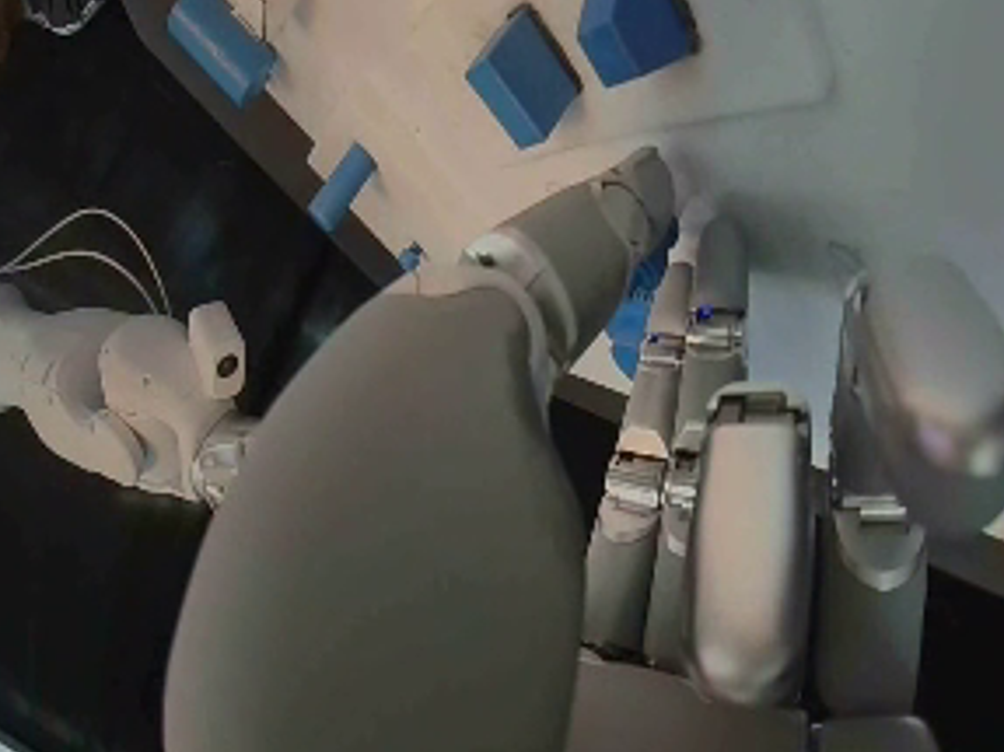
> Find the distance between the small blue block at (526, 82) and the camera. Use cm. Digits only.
10.2
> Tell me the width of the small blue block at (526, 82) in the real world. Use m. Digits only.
0.021
